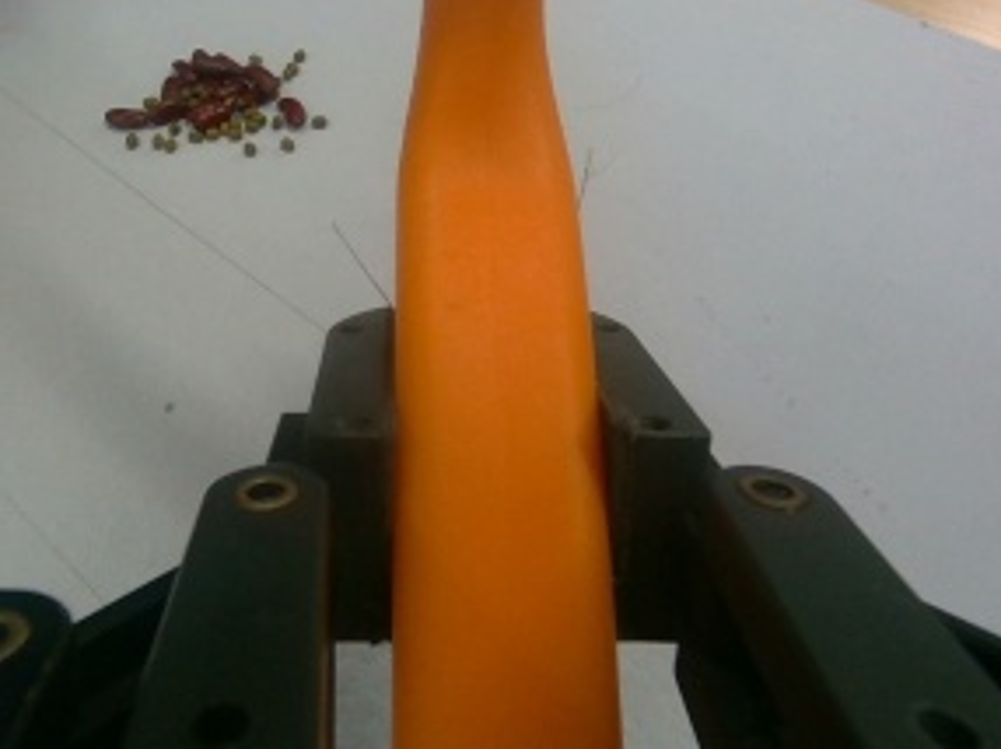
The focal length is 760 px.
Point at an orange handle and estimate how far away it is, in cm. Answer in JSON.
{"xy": [505, 635], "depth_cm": 7.3}
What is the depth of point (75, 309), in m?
0.23
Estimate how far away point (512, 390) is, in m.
0.09
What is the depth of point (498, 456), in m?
0.08
